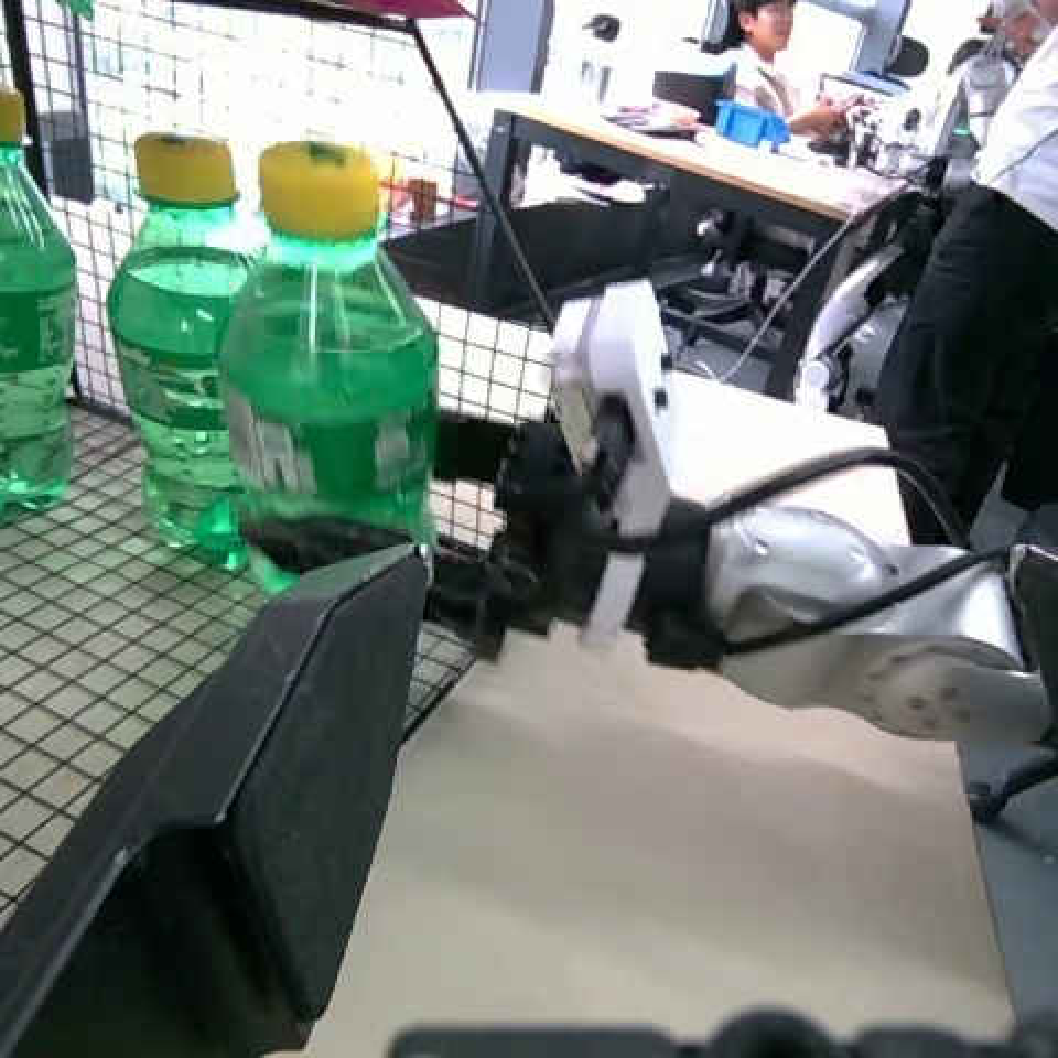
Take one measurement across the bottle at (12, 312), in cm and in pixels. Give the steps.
Physical size ~ 15.3 cm
Opposite edges: (12, 89), (12, 501)
Apparent size = 501 - 89 = 412 px
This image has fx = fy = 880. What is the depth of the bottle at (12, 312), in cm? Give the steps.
Depth = focal length * physical size / apparent size = 880 * 15.3 / 412 = 32.7 cm
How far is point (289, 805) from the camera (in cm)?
6.6
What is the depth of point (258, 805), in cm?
6.2
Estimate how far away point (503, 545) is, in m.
0.278
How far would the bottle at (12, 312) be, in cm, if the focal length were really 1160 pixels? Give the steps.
Depth = focal length * physical size / apparent size = 1160 * 15.3 / 412 = 43.1 cm
